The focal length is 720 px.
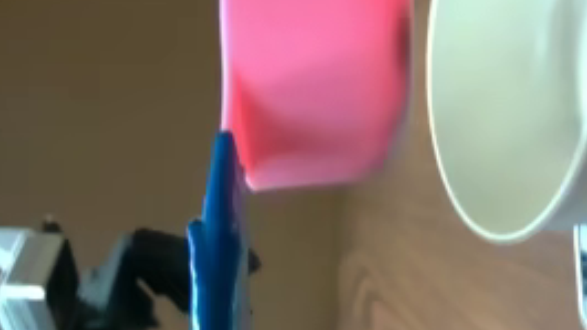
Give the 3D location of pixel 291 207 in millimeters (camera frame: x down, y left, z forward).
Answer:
(62, 6, 1087)

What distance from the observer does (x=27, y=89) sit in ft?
3.457

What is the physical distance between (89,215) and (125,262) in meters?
0.699

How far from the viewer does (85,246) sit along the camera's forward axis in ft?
3.580

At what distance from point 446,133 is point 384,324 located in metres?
0.539

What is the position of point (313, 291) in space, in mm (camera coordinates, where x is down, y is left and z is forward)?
(191, -28, 1114)

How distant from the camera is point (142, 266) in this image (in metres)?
0.425

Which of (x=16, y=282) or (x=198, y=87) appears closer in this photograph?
(x=16, y=282)

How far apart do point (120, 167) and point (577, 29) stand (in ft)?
2.682

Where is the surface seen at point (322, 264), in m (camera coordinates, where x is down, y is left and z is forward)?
(0.150, -0.041, 1.107)

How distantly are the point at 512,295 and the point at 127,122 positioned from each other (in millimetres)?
685

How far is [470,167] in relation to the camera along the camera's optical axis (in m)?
0.373

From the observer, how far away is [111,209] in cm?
108.3

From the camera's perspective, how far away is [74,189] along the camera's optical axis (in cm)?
107.7

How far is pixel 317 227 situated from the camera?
1.096m

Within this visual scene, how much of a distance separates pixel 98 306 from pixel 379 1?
0.315 metres

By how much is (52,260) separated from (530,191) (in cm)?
23.7

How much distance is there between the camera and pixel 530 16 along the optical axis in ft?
1.259

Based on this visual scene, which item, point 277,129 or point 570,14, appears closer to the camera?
point 277,129

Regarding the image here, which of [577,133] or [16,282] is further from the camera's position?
[577,133]

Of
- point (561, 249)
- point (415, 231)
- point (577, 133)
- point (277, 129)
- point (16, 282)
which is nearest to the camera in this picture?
point (277, 129)

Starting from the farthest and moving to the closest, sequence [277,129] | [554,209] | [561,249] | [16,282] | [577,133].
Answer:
[561,249] > [577,133] > [16,282] > [554,209] > [277,129]

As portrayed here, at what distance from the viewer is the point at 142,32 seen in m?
1.046
